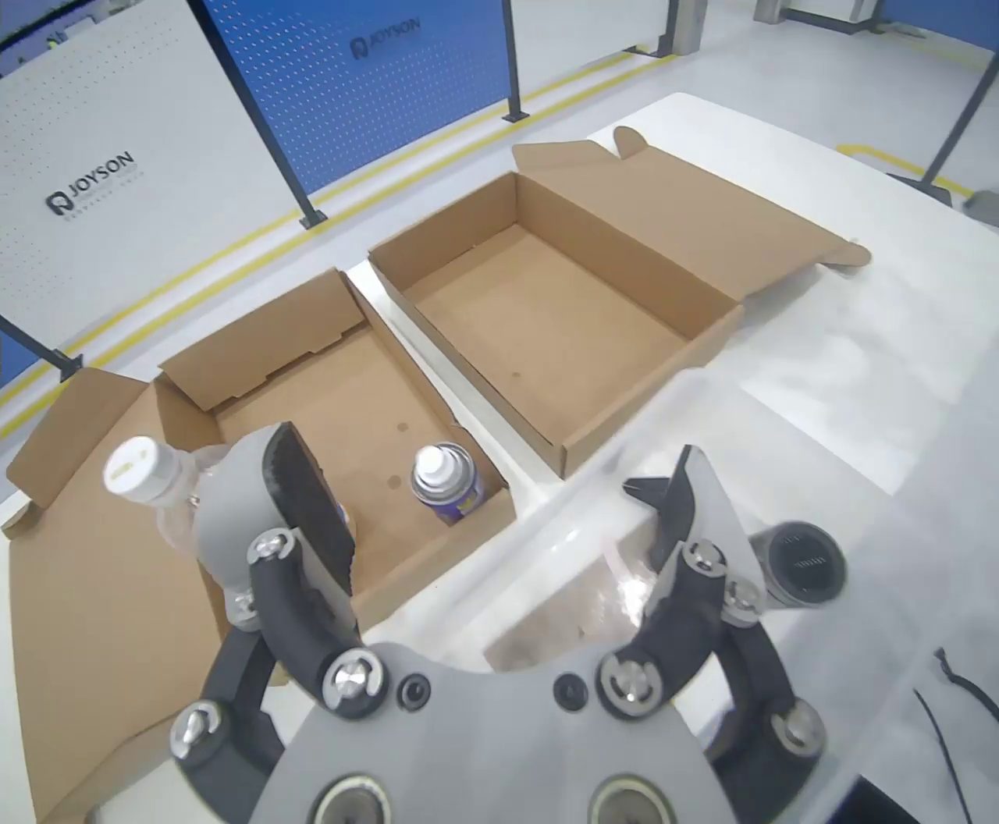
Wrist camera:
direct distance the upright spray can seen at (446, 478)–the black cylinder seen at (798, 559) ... 9 inches
